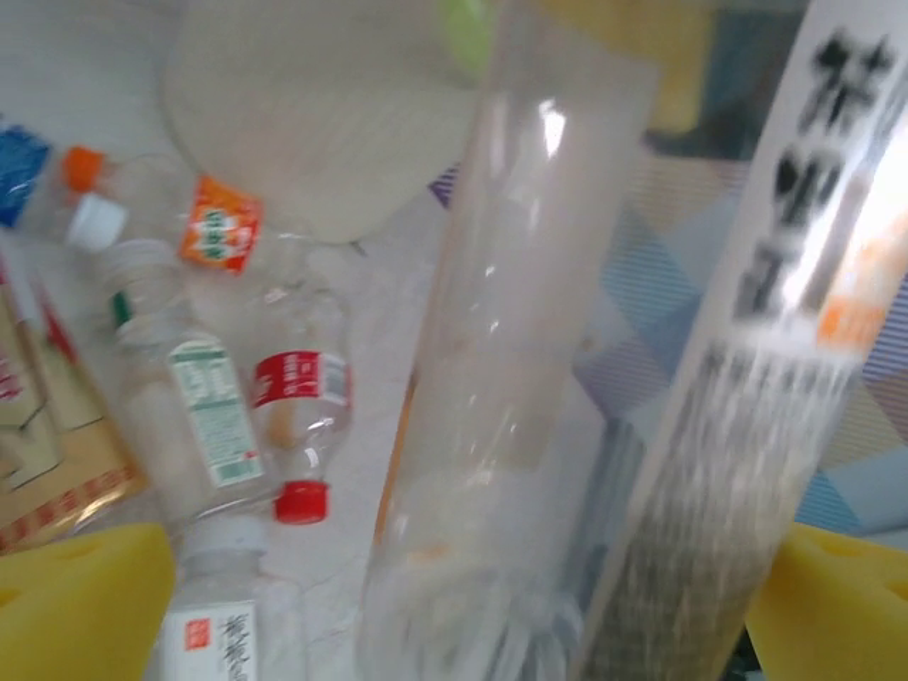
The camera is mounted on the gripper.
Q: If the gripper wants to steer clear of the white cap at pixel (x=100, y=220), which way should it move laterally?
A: right
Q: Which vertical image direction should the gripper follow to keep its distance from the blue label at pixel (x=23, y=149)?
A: down
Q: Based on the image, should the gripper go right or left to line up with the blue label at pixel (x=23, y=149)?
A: left
